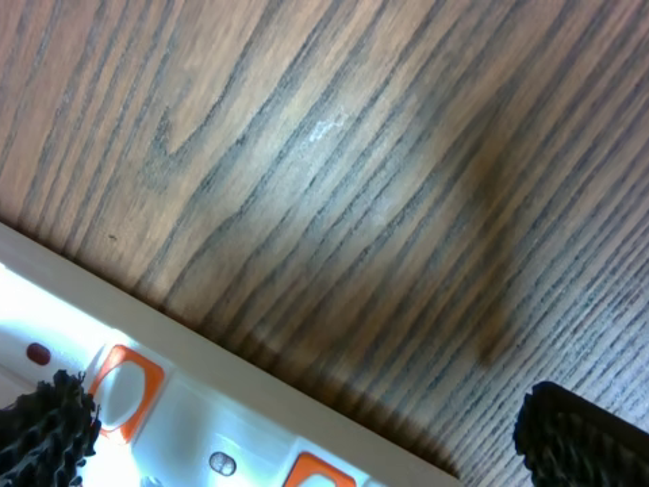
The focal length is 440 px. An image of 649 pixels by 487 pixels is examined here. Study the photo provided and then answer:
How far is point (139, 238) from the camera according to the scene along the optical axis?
126 millimetres

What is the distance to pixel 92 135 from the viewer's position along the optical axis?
12.2cm

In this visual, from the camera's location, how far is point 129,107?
0.118 m

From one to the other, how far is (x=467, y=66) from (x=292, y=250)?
0.062 m

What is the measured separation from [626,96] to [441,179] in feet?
0.139

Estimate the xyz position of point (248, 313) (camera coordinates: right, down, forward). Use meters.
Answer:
(-0.022, 0.020, 0.124)

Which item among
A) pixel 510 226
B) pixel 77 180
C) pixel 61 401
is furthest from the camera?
pixel 77 180

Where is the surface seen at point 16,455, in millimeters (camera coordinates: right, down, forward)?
(-49, 34, 68)

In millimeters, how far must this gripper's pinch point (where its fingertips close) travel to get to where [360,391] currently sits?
30

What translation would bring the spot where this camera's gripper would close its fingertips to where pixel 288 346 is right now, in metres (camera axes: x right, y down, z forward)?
(-0.008, -0.005, 0.029)

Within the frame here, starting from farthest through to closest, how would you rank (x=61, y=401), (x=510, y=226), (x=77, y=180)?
(x=77, y=180) → (x=510, y=226) → (x=61, y=401)

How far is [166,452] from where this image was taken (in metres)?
0.107

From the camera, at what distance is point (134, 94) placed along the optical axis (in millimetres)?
117

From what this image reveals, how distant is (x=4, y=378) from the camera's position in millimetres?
99

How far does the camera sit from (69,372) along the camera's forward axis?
0.357 feet

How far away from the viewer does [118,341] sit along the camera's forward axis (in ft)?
0.363

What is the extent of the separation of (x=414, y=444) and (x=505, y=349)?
1.46 inches

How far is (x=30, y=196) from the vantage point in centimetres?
13.0

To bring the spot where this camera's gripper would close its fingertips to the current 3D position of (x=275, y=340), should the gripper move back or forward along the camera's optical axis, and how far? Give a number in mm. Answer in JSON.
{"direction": "forward", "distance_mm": 29}

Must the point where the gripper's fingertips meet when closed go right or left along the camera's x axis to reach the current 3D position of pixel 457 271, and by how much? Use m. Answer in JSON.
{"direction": "right", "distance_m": 0.035}

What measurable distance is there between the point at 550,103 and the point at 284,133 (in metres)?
0.062

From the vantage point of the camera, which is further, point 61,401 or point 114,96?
point 114,96

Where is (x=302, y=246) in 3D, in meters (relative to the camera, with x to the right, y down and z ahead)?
(-0.006, 0.001, 0.117)

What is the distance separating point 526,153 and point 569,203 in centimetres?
1.5

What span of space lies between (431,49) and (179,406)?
10.5 cm

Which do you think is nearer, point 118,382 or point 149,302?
point 118,382

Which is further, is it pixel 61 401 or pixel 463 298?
pixel 463 298
